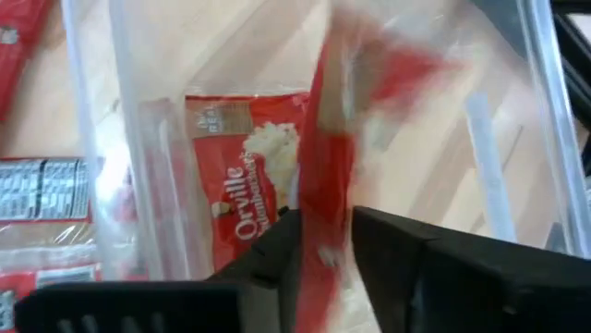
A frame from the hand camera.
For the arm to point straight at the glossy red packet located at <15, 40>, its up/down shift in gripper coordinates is 69 mm up.
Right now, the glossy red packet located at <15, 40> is 255 mm from the gripper tips.
